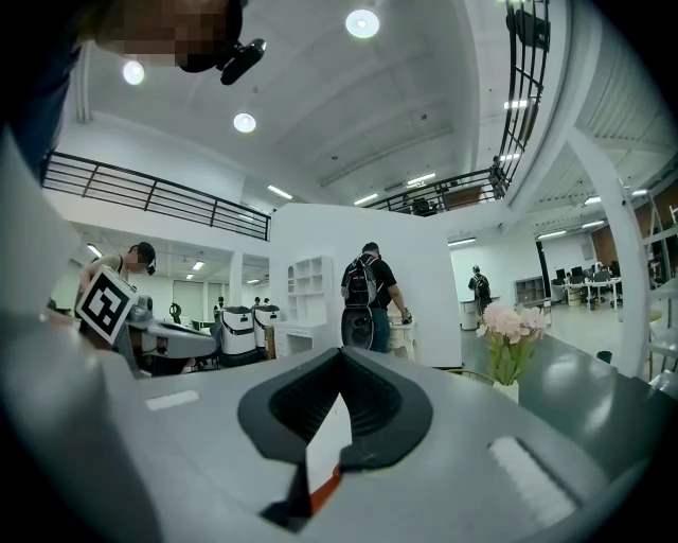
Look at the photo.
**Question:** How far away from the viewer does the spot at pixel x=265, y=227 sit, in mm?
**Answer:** 4491 mm.

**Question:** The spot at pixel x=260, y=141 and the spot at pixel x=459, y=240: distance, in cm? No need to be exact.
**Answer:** 661 cm.

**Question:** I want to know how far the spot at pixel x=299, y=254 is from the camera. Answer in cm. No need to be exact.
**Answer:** 330 cm.

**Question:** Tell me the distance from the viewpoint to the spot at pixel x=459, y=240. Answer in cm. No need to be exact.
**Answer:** 362 cm.

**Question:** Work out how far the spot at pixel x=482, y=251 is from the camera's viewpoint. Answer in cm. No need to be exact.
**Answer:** 338 cm.

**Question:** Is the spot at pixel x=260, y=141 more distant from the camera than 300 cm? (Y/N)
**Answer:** Y.

